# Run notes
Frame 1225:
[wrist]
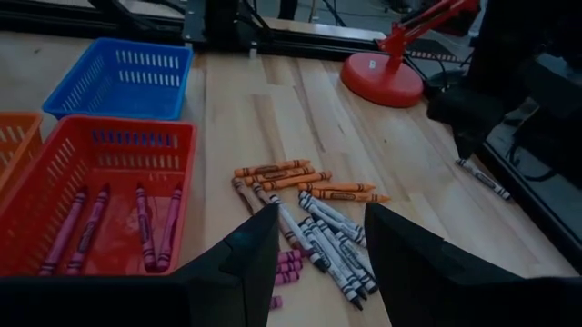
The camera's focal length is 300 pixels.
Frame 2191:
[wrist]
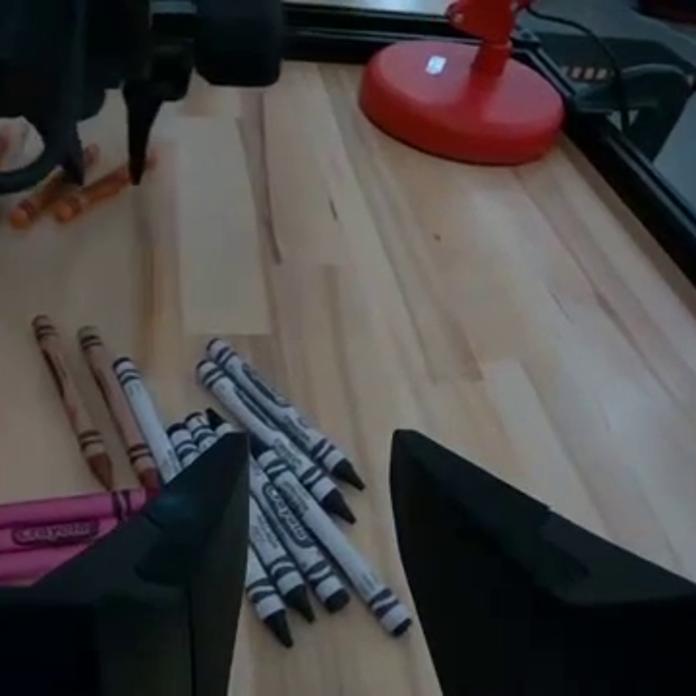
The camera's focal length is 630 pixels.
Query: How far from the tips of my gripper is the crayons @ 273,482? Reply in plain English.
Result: Something like 0.13 meters.
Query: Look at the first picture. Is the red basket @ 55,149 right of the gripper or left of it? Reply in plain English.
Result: Left, as far as I can tell.
